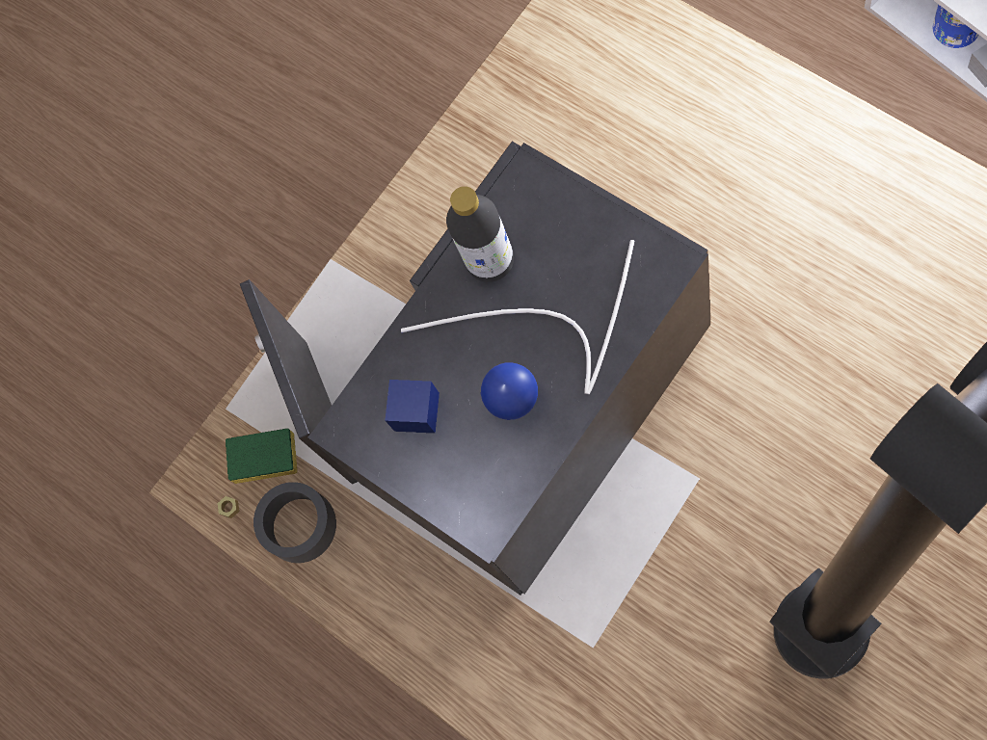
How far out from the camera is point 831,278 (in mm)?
1943

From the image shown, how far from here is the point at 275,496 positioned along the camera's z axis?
1.93 metres

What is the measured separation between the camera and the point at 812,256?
1.96 m

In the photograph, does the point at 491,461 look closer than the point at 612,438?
Yes

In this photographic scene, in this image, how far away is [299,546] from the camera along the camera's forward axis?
190.0cm

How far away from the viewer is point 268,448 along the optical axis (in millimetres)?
1970

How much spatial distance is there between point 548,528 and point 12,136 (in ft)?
5.63

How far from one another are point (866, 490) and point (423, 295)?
2.071 feet

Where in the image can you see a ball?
[509,391]

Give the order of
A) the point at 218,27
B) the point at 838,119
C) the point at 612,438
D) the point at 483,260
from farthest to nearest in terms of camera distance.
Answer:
the point at 218,27, the point at 838,119, the point at 612,438, the point at 483,260

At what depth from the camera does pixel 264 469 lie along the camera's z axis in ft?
6.43

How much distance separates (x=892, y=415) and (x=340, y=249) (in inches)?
31.78

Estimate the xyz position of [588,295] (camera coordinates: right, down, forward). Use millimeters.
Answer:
(114, -90, 1712)

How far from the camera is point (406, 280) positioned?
6.695 feet

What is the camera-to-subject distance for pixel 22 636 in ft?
8.62

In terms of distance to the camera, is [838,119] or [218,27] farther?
[218,27]

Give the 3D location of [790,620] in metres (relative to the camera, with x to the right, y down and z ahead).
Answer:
(0.354, 0.298, 1.698)

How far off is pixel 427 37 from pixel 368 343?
41.42 inches

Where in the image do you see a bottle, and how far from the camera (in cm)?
(479, 235), 160.9 cm
